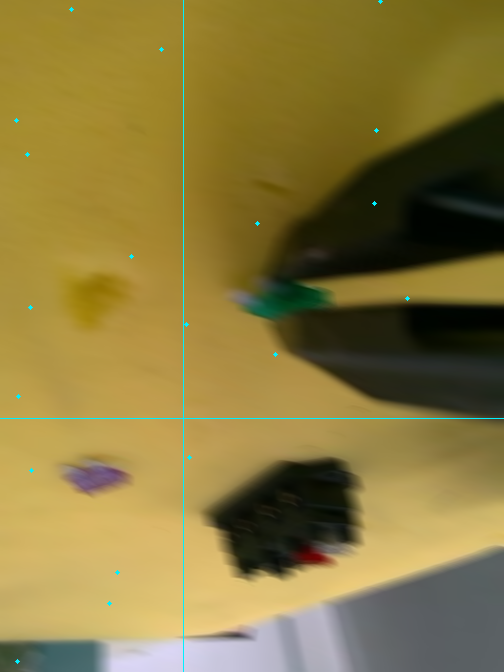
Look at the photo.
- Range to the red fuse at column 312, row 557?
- 20.0 centimetres
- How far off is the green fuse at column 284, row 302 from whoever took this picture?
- 10.0 centimetres
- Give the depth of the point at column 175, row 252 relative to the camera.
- 9.1 centimetres
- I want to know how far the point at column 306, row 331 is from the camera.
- 8.0 centimetres
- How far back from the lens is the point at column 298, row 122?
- 7.5 centimetres
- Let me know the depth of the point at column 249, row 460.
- 17.6 centimetres
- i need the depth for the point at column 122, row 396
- 12.6 centimetres
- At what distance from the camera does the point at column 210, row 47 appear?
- 6.3 centimetres
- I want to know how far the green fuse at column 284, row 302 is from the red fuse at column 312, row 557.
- 15.5 centimetres
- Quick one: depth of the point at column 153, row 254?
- 9.0 centimetres
